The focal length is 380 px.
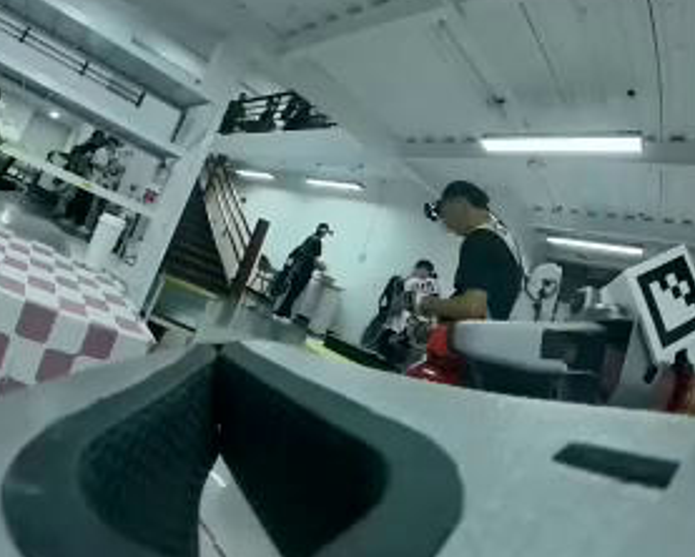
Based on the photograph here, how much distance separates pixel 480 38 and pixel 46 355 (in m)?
2.970

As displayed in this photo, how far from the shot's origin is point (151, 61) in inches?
69.33

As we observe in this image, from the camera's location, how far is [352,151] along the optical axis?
5.403 m

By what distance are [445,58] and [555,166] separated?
6.417 feet

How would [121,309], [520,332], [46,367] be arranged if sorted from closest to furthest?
[520,332] → [46,367] → [121,309]

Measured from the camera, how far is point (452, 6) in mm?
1842

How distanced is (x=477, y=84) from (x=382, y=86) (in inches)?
35.29

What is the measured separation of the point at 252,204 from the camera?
276.00 inches

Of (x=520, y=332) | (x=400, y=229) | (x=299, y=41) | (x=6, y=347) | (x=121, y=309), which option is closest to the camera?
(x=520, y=332)

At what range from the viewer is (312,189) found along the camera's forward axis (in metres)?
6.484

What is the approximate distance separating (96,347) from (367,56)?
311.2 cm

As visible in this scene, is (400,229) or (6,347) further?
(400,229)

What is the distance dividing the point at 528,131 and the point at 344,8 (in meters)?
1.782

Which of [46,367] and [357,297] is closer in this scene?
[46,367]

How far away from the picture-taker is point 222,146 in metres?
5.887

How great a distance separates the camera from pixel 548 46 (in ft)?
7.480

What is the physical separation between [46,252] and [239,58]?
8.092 feet

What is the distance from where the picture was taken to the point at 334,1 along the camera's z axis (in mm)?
2319

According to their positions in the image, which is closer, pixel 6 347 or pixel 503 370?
pixel 503 370

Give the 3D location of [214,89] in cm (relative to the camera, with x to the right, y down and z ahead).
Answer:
(-99.6, -148.5, 261.6)

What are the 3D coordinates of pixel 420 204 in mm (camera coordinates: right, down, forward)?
(1051, -1009, 5565)

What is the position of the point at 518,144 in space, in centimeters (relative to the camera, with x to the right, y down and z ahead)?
(136.4, -94.8, 290.8)

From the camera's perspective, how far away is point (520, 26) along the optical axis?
2.165m
